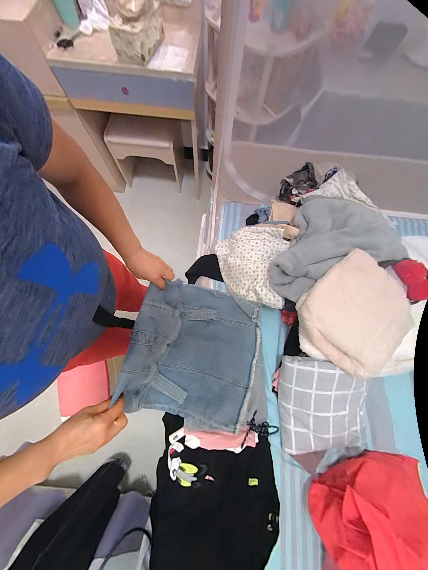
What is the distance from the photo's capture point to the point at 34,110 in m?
0.197

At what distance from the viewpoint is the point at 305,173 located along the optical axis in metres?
0.760

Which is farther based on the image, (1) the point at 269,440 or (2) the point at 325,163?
(2) the point at 325,163

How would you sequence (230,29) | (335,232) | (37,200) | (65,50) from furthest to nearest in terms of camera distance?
(65,50) > (335,232) > (230,29) > (37,200)

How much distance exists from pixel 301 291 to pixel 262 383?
333mm

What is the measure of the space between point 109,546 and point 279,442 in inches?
27.53

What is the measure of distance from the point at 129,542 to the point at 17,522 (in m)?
0.460

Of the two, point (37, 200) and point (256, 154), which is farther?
point (256, 154)

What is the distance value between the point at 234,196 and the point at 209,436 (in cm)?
92.7

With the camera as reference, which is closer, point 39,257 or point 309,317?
point 39,257

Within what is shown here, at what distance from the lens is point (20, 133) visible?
0.174 metres

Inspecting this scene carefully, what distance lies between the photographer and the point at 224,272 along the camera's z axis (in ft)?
2.446

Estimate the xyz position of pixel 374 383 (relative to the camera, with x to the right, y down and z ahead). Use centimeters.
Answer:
(60.0, 36.9, 69.1)

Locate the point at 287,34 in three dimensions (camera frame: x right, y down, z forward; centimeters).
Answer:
(33.3, -113.0, 83.1)

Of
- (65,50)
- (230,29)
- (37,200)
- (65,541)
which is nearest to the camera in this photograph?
(37,200)

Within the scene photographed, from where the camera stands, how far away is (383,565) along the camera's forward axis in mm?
403

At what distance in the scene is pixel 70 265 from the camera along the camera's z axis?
0.728 feet

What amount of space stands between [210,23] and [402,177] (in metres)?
1.026

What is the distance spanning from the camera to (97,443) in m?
0.338

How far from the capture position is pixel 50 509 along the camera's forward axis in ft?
2.496

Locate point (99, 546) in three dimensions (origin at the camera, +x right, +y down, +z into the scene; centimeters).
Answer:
(-39.6, 90.4, 63.7)

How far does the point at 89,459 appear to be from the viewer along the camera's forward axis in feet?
3.260

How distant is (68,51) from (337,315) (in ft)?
5.053
